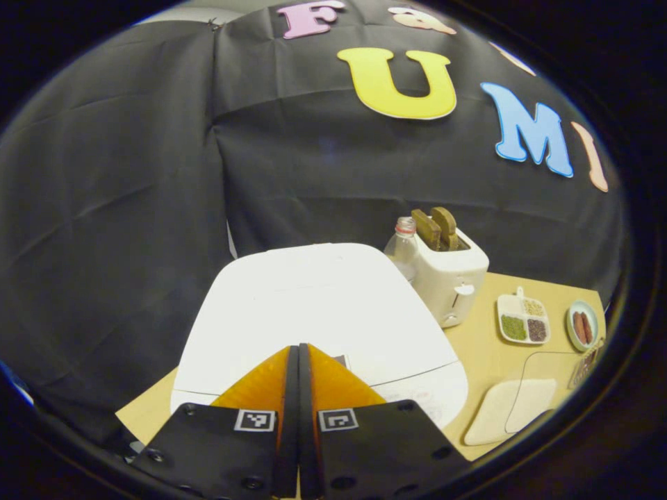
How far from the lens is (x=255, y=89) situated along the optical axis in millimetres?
536

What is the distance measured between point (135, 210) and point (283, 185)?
49.7 cm

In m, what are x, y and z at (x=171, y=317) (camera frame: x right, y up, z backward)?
(-0.571, -0.283, -0.609)

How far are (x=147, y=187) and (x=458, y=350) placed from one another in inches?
36.08

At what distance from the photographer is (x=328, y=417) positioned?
0.064 metres

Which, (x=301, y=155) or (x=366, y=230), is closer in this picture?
(x=301, y=155)

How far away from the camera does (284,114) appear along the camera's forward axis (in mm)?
576

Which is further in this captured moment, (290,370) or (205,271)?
(205,271)

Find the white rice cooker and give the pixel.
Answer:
(317,305)

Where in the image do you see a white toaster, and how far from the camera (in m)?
(451, 278), 0.337 m

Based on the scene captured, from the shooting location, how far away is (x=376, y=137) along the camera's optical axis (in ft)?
1.835

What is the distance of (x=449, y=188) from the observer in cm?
57.3

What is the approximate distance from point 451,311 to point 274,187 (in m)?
0.679

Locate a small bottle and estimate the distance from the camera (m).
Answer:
(404,243), 0.370 m

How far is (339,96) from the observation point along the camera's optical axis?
0.513 metres

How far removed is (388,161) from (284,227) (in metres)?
0.455

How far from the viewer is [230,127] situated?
2.068 feet

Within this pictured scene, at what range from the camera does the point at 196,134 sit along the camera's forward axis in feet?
1.873

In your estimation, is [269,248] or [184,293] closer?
[184,293]

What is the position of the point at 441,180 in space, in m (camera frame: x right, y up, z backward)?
(0.324, 0.225, -0.569)
